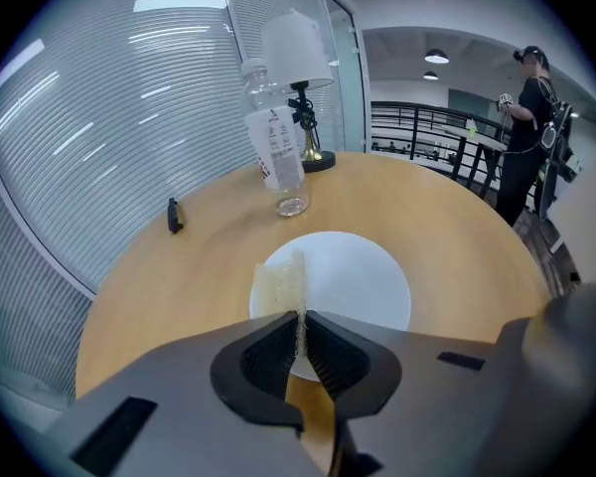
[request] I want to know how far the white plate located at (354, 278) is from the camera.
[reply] 14.5 cm
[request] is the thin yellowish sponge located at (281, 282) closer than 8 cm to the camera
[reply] No
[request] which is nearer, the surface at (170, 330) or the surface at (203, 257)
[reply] The surface at (170, 330)
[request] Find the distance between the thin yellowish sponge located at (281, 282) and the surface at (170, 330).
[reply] 16.5 cm
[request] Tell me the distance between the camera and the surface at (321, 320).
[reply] 9.0 cm
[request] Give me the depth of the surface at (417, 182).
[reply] 26.5 cm
